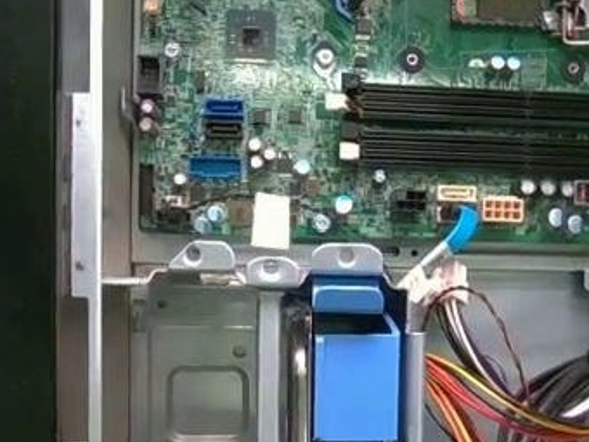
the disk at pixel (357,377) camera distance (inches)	6.4
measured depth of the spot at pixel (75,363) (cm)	15.0
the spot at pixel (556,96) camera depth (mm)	309
